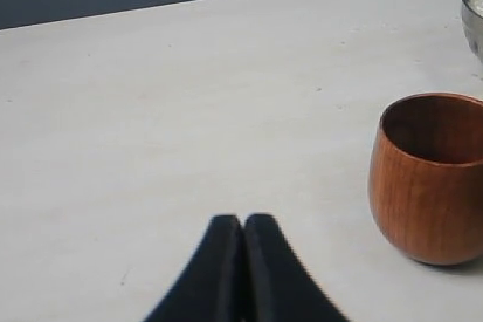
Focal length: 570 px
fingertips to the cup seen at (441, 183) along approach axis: 14.9cm
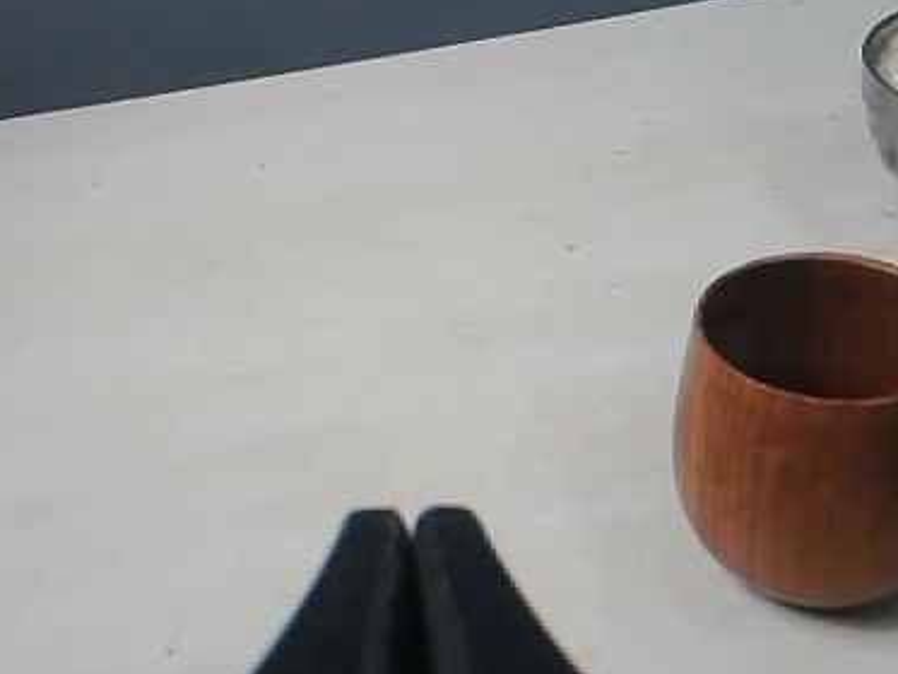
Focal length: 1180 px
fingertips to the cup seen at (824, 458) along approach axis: 14.9cm
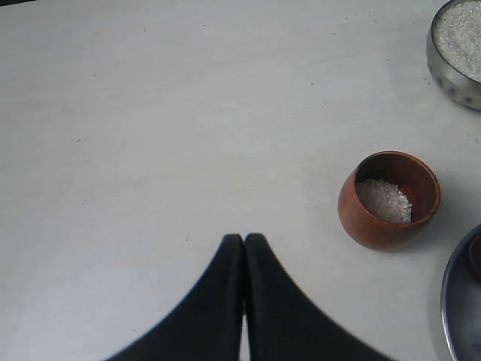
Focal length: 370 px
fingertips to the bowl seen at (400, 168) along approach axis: 20.6cm
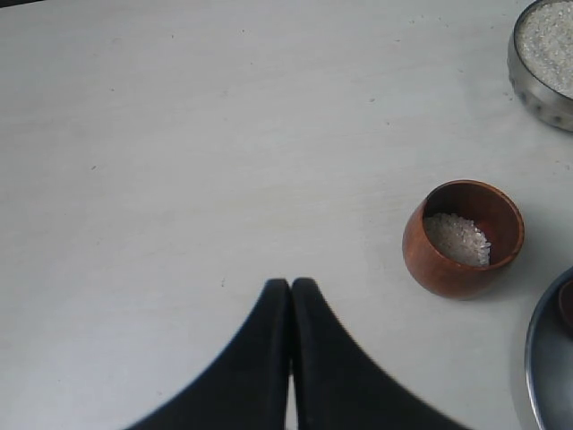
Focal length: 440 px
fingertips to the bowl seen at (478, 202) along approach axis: 20.5cm
